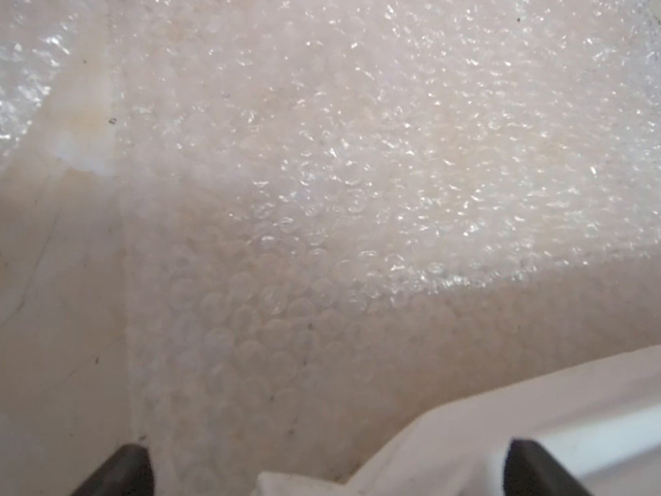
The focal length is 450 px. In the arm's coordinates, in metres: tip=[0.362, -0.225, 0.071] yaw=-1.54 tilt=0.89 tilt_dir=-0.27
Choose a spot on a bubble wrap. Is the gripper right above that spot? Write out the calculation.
Bubble wrap: pixel (420, 216)
Where the gripper would land: (262, 442)
Gap right in the image ≈ 0.061 m
Gap up in the image ≈ 0.078 m
Image right, in the arm's axes = (cos(yaw), sin(yaw)) = (cos(-1.54), sin(-1.54)) = (0.031, -1.000)
Image up, in the arm's axes = (-sin(yaw), cos(yaw)) = (1.000, 0.031)
Move = gap right × image right + gap up × image up = 0.061 × (0.031, -1.000) + 0.078 × (1.000, 0.031) = (0.080, -0.059) m
Target = tip + move = (0.362, -0.225) + (0.080, -0.059) = (0.442, -0.284) m
Length of the move = √(0.080² + (-0.059)²) = 0.099 m
Lined up (within 0.02 m)? 0.099 ≥ 0.02, so no
